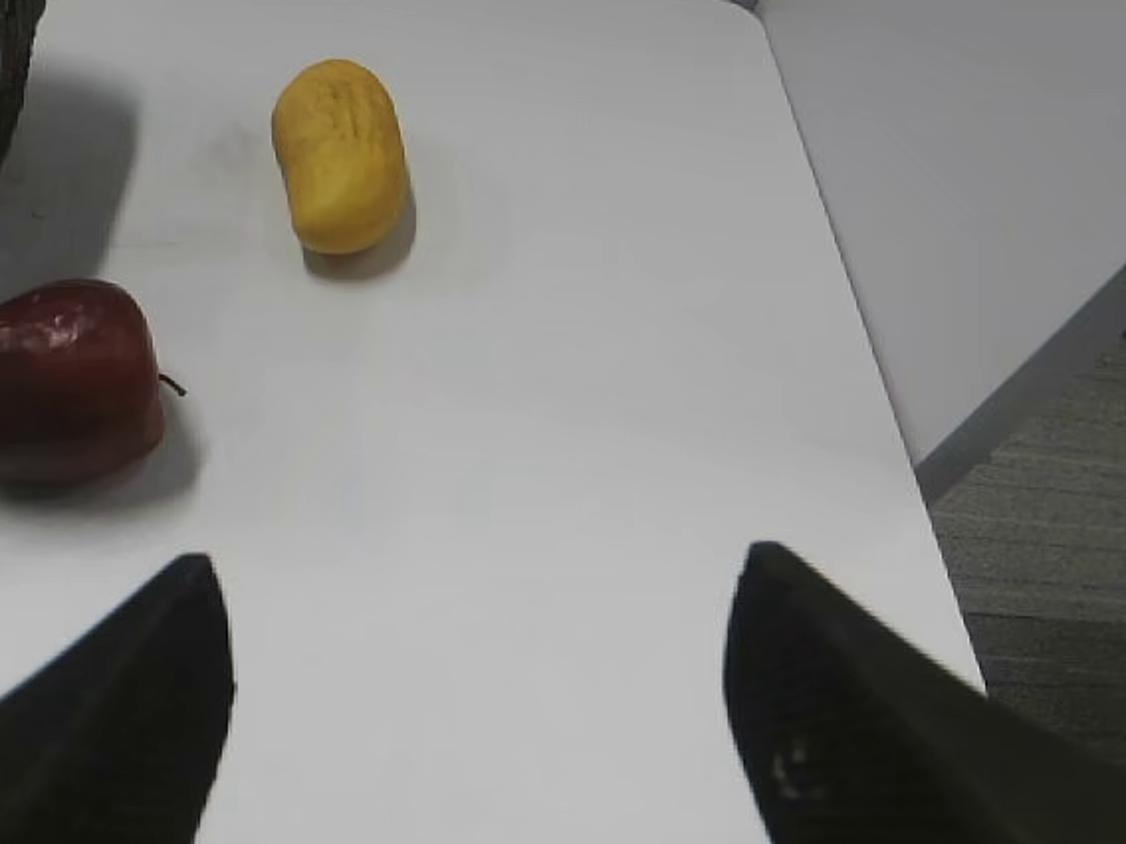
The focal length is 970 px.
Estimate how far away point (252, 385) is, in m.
0.439
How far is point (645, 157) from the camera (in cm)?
58.9
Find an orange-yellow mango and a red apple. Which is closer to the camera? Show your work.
Orange-yellow mango: pixel (339, 153), depth ≈ 47.5 cm
Red apple: pixel (40, 381), depth ≈ 34.8 cm
Compare the depths: 34.8 < 47.5
Closer to the camera: red apple
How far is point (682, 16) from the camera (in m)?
0.701
